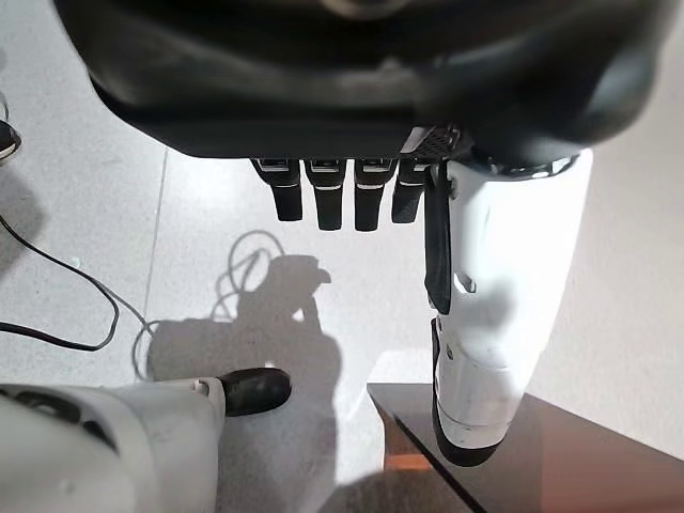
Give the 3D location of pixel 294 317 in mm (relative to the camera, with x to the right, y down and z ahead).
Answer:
(-100, 117, 613)

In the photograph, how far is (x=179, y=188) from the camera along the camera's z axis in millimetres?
635

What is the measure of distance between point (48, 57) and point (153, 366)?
61.5 centimetres

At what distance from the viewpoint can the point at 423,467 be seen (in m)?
0.590

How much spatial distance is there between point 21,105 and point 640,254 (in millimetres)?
1289

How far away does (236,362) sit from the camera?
57.7 cm

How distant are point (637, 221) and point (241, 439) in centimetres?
95.3

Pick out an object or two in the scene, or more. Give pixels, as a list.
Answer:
- brown box (555, 460)

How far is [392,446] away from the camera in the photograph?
1.928ft

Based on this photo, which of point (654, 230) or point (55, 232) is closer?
point (55, 232)

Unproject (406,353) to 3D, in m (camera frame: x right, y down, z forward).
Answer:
(0.101, 0.185, 0.634)

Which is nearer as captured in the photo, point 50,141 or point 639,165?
point 50,141

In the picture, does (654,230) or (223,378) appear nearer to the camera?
(223,378)

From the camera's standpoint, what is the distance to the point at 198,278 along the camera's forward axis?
0.601m

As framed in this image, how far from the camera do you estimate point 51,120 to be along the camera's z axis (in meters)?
0.624

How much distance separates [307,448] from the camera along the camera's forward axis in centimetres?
56.4

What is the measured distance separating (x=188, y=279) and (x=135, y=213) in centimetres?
15.2

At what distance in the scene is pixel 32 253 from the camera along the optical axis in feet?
1.848
